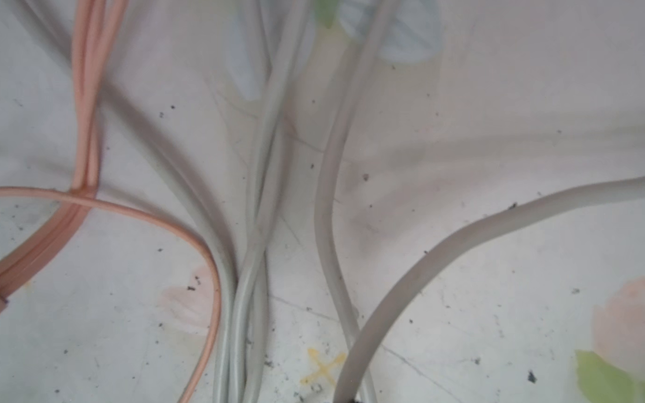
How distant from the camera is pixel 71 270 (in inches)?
6.09

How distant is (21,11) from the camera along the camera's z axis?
0.480ft

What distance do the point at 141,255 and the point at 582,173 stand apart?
194mm

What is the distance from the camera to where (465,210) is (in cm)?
12.8

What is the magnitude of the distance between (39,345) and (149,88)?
0.13m

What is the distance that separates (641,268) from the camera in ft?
0.40

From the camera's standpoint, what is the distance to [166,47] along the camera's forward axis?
140mm

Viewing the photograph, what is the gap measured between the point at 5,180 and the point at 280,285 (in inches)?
5.25

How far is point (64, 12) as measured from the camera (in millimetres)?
145

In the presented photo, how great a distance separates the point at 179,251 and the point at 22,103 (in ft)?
0.29

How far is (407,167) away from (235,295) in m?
0.09

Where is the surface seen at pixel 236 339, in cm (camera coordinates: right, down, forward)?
(-4.0, 6.1, 14.2)

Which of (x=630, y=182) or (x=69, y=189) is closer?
(x=630, y=182)

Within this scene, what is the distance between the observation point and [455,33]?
12.5 cm

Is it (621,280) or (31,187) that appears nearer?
(621,280)

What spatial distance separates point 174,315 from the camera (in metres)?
0.15

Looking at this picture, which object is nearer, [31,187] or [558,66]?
[558,66]

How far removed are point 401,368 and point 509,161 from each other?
0.319 feet

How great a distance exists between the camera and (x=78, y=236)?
0.501 ft

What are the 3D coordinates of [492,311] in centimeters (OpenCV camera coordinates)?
(7.5, 4.6, 13.0)

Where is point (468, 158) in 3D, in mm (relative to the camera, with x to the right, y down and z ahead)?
(60, -16, 127)
